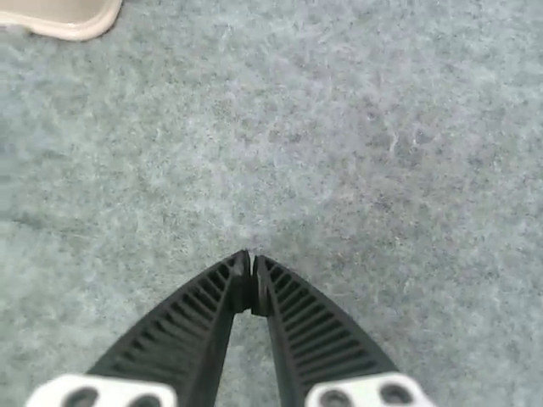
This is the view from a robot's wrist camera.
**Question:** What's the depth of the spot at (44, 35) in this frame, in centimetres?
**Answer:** Looks like 17.3 cm.

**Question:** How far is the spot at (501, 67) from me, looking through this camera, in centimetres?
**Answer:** Maybe 19.1 cm.

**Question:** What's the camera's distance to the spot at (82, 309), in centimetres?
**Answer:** 14.7 cm from the camera.

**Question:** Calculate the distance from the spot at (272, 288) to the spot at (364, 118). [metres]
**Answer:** It's about 0.100 m.

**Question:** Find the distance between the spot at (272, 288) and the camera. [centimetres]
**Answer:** Somewhere near 11.5 cm.

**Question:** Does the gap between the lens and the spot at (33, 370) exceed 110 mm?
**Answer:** Yep.

